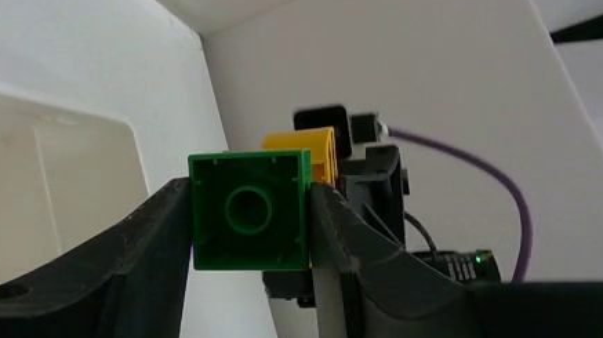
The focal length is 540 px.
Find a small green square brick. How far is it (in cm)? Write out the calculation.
Pixel: (247, 193)
Opposite edges: (250, 152), (250, 268)
Span in the image = 268 − 152 = 116 px
Actual span ≈ 3.0 cm
Depth = focal length × actual span / span in the image = 540 × 3.0 / 116 = 14.0 cm
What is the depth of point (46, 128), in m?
0.385
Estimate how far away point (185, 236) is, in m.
0.132
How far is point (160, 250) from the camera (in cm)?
10.5
